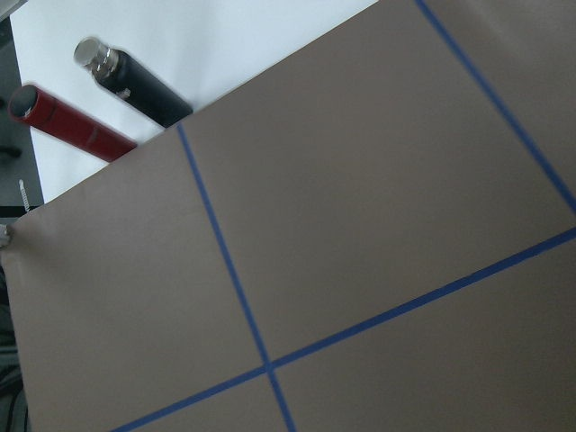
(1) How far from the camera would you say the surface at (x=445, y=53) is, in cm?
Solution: Approximately 54.2 centimetres.
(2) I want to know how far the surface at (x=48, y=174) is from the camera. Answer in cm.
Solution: I'd say 88.9 centimetres.
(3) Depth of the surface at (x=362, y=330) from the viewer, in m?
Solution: 0.499 metres from the camera.
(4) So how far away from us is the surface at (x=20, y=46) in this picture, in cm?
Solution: It's 103.0 centimetres away.
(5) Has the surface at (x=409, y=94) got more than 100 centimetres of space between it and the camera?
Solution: No
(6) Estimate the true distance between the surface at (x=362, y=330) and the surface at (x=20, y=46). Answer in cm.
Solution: I get 107.8 centimetres.
